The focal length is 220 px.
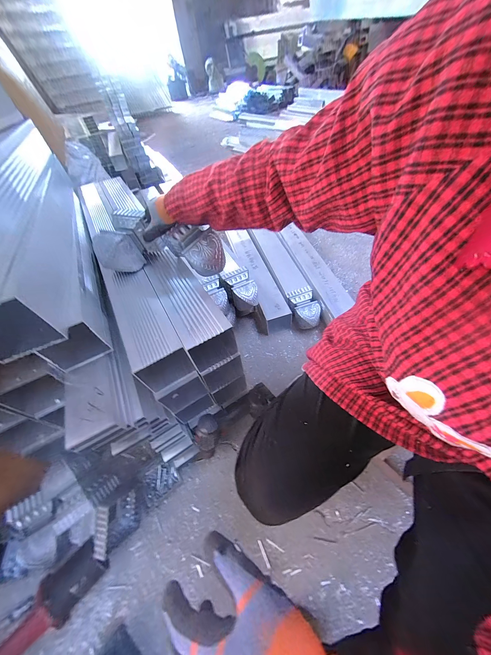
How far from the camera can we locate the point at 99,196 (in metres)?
1.076

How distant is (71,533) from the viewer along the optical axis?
0.507m

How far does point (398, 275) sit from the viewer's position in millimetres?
194

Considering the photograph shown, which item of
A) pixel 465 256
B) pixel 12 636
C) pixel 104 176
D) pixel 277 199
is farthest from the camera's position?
pixel 104 176

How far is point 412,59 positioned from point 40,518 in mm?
957

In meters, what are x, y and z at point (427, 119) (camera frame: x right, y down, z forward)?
(0.119, -0.137, 0.144)

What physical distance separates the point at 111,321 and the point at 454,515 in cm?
69.6

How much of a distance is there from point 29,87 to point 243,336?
1483mm

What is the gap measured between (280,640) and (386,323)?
0.251 m

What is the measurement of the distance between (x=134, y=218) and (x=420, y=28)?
55.6cm

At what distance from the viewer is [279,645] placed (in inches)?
5.89

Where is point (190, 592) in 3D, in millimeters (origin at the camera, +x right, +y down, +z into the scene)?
(-121, 578, 490)

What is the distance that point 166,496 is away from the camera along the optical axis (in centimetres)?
60.2

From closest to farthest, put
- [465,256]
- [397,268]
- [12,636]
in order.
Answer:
[465,256] < [397,268] < [12,636]

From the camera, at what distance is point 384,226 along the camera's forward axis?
0.618 ft

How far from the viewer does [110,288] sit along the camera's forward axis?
1.794ft

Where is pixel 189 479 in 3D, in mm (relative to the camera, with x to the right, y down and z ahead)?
(-156, 423, 623)

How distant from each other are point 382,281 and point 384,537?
63.9cm

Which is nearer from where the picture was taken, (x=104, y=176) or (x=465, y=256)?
(x=465, y=256)

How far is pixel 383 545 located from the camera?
1.667 feet

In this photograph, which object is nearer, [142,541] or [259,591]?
[259,591]

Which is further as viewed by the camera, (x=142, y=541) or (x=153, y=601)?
(x=142, y=541)

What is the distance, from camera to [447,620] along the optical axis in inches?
8.36
